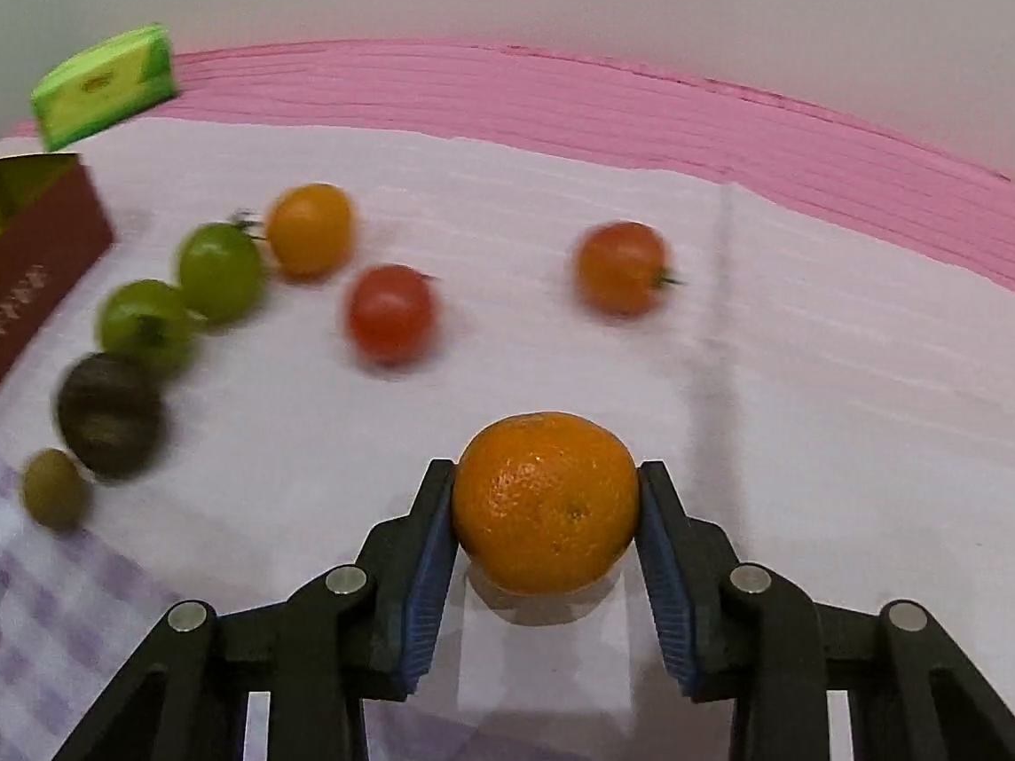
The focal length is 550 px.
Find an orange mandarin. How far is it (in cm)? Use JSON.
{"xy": [546, 502], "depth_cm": 9.7}
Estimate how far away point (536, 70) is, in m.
0.342
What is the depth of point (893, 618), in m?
0.062
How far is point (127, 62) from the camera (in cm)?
29.7
